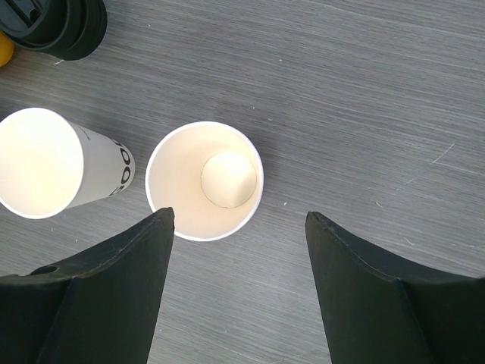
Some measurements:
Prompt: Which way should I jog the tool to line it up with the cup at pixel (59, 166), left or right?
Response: Left.

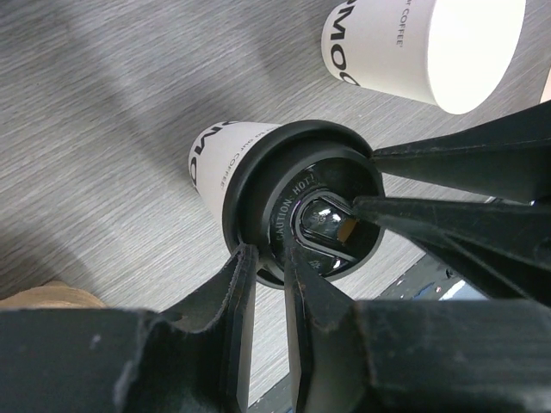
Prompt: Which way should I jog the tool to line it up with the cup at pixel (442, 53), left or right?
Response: Right.

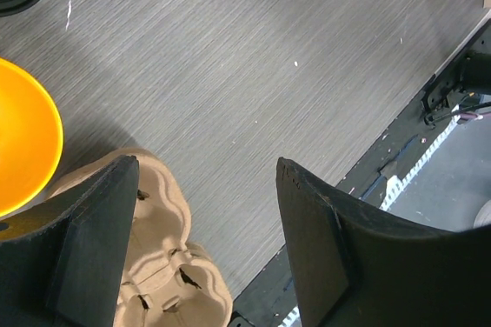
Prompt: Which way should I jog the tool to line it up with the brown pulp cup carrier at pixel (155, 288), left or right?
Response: Left.

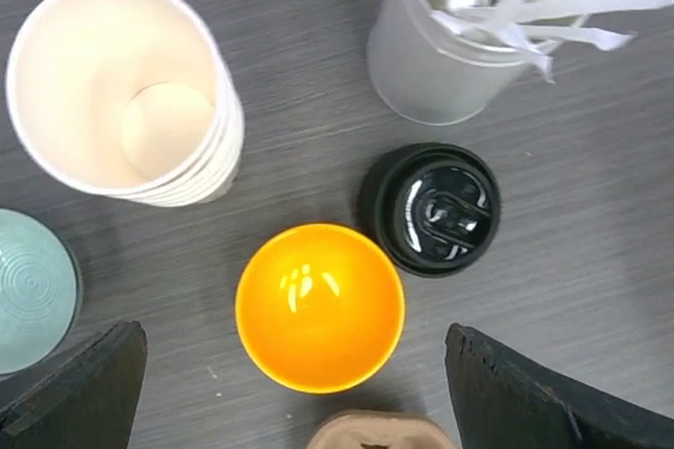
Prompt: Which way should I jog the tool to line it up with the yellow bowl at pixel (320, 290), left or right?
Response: Right.

